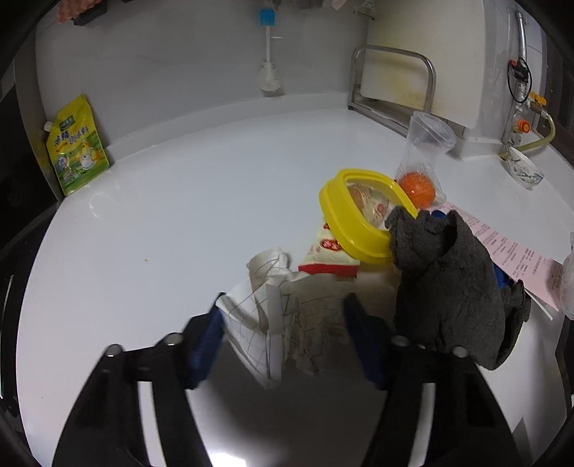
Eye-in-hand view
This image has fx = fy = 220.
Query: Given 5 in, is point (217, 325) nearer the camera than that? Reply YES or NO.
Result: YES.
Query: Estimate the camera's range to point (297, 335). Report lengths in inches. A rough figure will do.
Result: 4 in.
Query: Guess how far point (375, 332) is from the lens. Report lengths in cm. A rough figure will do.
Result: 8 cm.
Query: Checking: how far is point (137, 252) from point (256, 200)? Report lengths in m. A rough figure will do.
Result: 0.13 m.
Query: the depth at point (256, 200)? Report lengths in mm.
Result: 210 mm.
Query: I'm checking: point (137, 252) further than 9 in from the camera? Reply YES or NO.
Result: NO.
